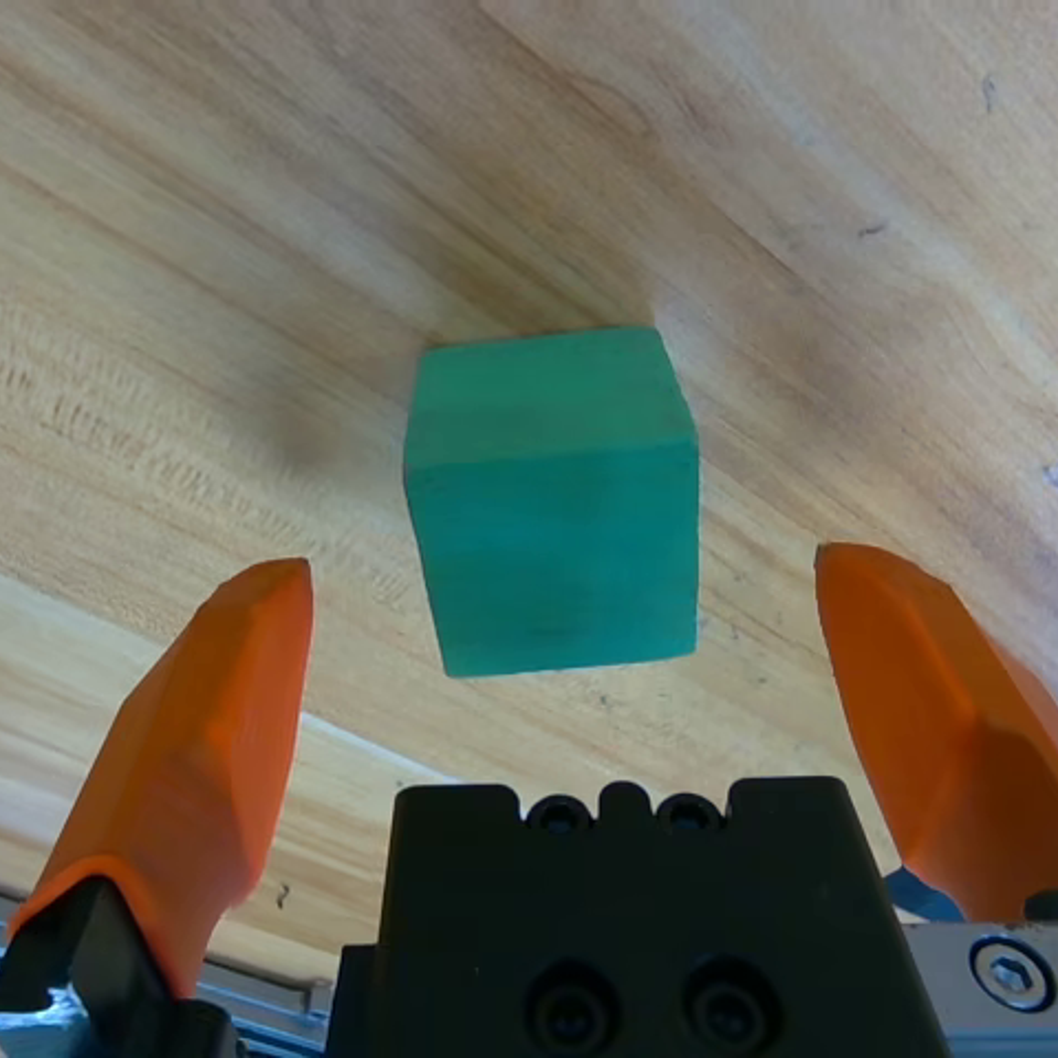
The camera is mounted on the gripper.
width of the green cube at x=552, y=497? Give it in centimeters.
Close to 4.0 cm.
